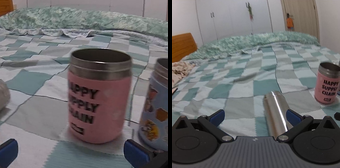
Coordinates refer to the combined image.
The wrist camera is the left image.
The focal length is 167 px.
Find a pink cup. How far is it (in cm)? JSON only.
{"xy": [99, 96], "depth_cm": 17.8}
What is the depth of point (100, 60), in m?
0.229
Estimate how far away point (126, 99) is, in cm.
19.4
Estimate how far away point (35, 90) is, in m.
0.354
